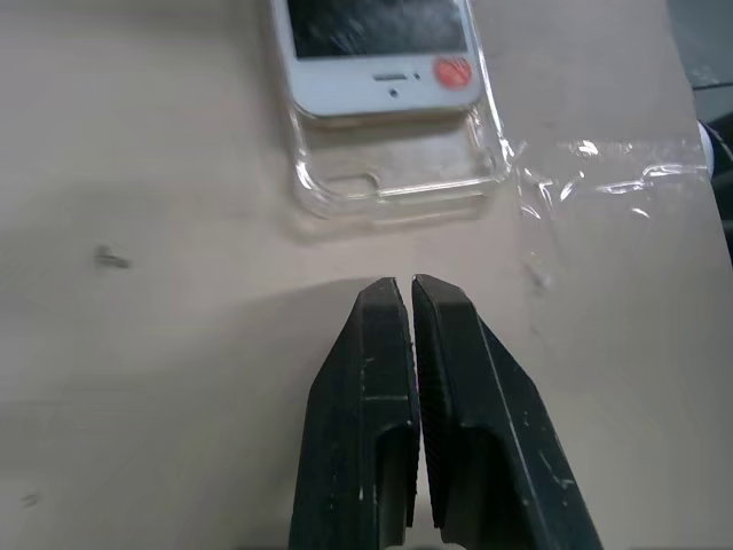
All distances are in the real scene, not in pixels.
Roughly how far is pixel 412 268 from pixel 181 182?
61mm

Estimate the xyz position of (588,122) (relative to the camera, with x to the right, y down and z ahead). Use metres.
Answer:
(0.068, -0.047, 0.140)

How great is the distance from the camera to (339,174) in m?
0.118

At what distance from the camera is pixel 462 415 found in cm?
6.0

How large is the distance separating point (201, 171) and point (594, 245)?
10.9cm

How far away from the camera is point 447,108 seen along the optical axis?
12.7 centimetres

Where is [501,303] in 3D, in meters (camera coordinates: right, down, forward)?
(0.035, 0.008, 0.121)

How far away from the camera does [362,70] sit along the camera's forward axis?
12.2cm

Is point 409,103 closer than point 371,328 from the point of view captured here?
No

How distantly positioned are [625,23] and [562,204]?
0.075m

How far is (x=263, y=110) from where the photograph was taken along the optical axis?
0.117 m

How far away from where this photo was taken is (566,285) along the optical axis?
0.411ft

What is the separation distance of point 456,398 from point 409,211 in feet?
0.220

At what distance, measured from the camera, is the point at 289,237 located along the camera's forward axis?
11.1 cm

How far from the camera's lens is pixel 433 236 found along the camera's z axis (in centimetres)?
12.1

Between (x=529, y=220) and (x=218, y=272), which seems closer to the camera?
(x=218, y=272)

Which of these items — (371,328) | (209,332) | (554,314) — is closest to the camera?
(371,328)

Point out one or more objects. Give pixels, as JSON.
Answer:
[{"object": "clear plastic phone case", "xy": [395, 173]}]
